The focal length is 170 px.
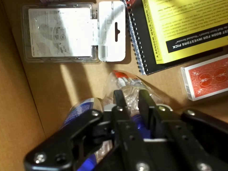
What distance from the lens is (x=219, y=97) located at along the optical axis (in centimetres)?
34.1

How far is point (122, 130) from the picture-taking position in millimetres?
97

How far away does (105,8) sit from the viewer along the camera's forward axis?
0.960 feet

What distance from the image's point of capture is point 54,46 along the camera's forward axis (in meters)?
0.292

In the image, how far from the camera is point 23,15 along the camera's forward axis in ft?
0.924

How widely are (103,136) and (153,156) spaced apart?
44 mm

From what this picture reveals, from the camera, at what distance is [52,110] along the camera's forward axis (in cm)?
32.8

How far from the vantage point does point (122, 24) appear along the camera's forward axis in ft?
0.977

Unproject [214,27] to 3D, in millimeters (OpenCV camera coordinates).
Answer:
(160, -93, 292)

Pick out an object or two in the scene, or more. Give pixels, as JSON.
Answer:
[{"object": "bottle", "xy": [130, 83]}]

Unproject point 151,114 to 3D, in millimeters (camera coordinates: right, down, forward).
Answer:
(29, 23, 140)

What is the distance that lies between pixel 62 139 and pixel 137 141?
0.131ft

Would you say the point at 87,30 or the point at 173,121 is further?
the point at 87,30

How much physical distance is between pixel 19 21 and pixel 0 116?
0.180 meters

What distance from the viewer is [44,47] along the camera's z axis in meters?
0.291

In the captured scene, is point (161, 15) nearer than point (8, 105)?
No

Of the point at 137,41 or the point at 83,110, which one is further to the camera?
the point at 137,41

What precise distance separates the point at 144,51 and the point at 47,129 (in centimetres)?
23.7
